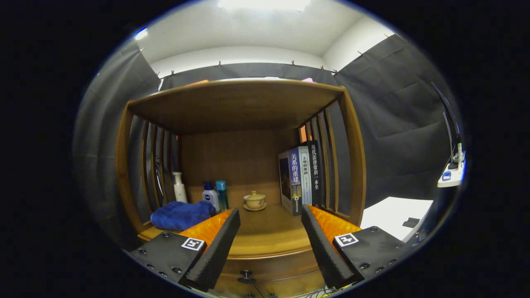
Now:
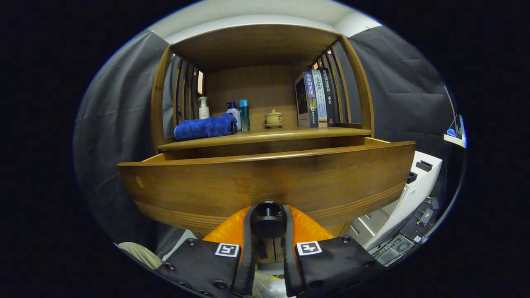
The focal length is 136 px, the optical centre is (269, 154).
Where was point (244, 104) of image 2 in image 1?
[221, 187]
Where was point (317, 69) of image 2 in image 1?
[305, 144]
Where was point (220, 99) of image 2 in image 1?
[196, 169]
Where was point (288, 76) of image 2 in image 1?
[271, 145]
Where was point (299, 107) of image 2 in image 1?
[282, 187]
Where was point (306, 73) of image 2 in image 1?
[291, 153]
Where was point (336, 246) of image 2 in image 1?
on the gripper
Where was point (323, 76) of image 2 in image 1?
[311, 154]
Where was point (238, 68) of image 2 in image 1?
[216, 132]
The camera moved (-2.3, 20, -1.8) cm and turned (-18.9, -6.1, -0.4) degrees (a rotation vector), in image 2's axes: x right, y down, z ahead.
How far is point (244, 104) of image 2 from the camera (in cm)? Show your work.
In image 1: (221, 187)
Lens distortion: too large to triangulate
Depth by eye ≈ 50.0 cm
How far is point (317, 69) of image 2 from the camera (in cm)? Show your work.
In image 1: (305, 144)
Lens distortion: too large to triangulate
Depth by eye ≈ 38.1 cm
